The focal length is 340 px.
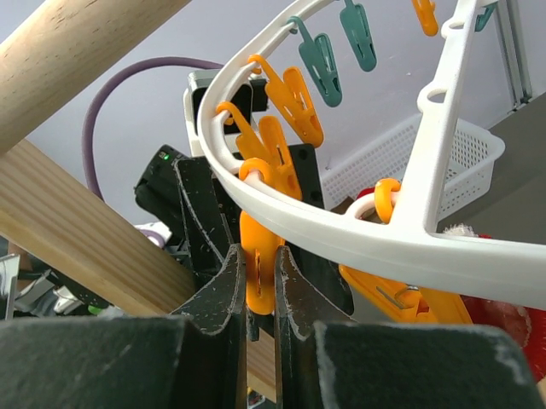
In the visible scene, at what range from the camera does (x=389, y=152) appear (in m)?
0.794

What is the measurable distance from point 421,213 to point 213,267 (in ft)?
0.481

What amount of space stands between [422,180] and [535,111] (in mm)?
805

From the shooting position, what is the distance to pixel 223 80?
0.206 m

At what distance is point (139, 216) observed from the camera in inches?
31.27

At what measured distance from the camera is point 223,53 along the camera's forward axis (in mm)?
643

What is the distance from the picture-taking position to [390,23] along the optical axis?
2.206ft

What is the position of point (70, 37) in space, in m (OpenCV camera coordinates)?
(-0.080, -0.067, 0.130)

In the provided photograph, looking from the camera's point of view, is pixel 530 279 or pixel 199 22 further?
pixel 199 22

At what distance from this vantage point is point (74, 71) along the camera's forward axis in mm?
137

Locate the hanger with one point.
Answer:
(342,247)

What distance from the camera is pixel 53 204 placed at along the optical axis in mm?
176

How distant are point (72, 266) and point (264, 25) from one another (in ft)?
1.967

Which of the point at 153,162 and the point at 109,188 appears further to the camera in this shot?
the point at 109,188

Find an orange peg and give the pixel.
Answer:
[258,293]

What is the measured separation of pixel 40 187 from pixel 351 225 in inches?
6.34

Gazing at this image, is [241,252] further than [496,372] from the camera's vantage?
Yes

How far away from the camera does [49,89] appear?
0.452 feet

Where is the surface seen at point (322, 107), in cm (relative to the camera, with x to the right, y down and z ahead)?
(11.1, -22.1, 74.1)
